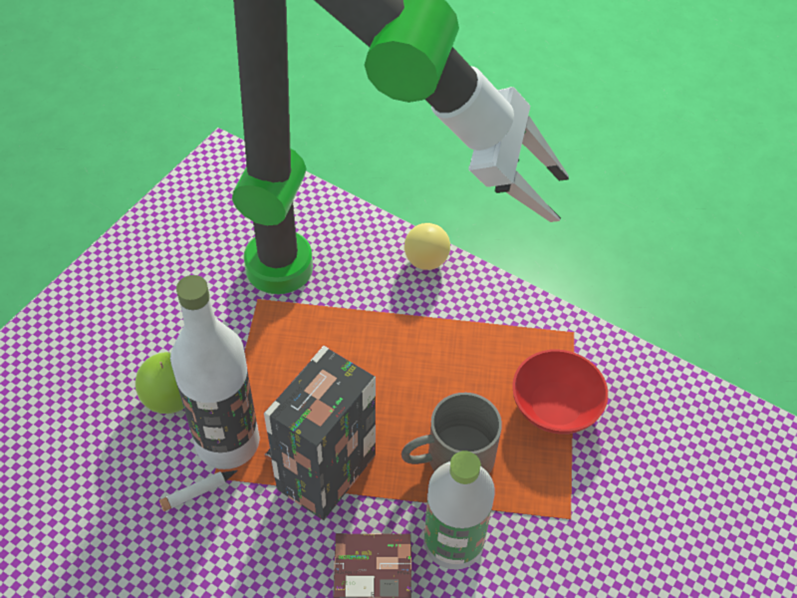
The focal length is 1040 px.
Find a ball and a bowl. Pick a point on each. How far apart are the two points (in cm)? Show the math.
Ball: pixel (426, 246), depth: about 135.5 cm
Bowl: pixel (560, 391), depth: about 128.5 cm
Gap across the image: about 24.4 cm
Depth gap = 135.5 - 128.5 = 7.0 cm
Total distance = sqrt(gap across the image^2 + depth gap^2) = sqrt(24.4^2 + 7.0^2) = 25.4 cm
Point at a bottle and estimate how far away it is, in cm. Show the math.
Pixel: (458, 511)
Edges: (428, 504), (489, 516)
Span in pixels = sqrt((489 - 428)^2 + (516 - 504)^2) = 62 px
True span: about 6.4 cm
Depth = focal length * true span / span in pixels = 1040 * 6.4 / 62 = 107.4 cm
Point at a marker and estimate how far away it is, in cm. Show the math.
Pixel: (195, 489)
Edges: (162, 505), (237, 470)
Span in pixels = sqrt((237 - 162)^2 + (505 - 470)^2) = 83 px
True span: about 9.2 cm
Depth = focal length * true span / span in pixels = 1040 * 9.2 / 83 = 115.3 cm
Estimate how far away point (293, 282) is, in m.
1.357
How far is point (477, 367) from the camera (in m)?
1.308
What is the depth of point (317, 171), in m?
2.732
